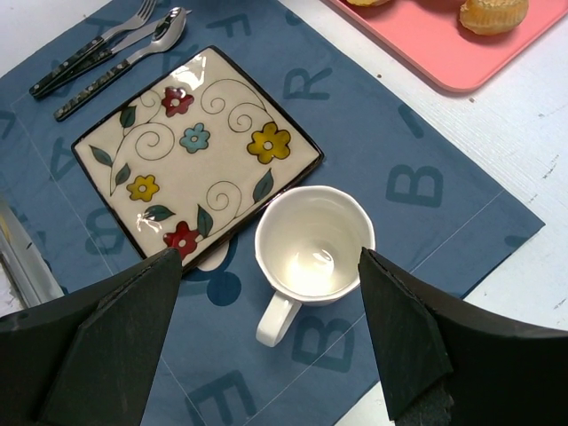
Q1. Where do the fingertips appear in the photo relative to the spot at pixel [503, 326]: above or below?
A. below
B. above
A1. B

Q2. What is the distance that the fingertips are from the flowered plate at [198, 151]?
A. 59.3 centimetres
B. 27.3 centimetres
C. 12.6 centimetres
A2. B

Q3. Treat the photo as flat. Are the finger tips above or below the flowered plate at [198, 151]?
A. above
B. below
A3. B

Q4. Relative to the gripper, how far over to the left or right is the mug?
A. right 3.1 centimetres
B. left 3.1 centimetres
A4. A

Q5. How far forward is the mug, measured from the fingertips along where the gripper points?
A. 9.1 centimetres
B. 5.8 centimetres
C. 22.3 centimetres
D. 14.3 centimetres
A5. A

